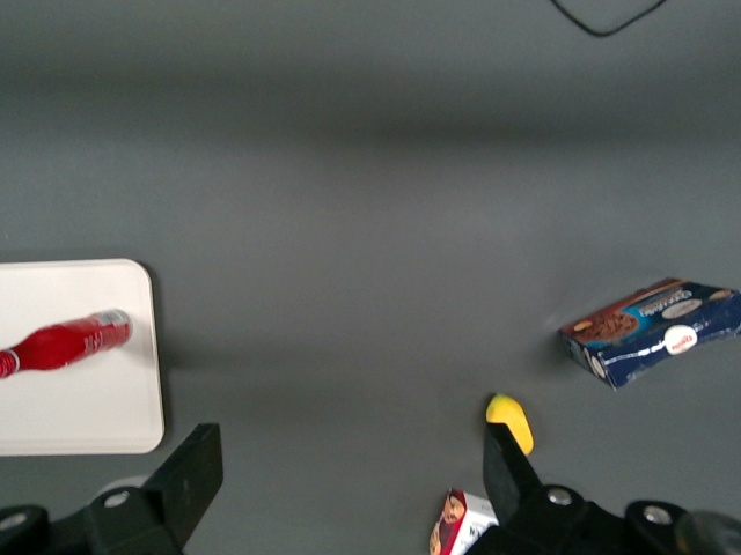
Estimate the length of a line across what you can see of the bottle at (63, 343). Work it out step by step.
Physical size ≈ 4.7 cm
Opposite edges: (58, 324), (70, 364)
Size in pixels = √((70 - 58)² + (364 - 324)²) = 42 px
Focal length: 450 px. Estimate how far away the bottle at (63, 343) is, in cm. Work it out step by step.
Depth = focal length × physical size / size in pixels = 450 × 4.7 / 42 = 50.4 cm
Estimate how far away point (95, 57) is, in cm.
56.8
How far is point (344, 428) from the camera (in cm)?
60.3
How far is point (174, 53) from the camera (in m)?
0.563
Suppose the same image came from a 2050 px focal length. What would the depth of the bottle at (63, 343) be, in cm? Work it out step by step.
Depth = focal length × physical size / size in pixels = 2050 × 4.7 / 42 = 229.4 cm
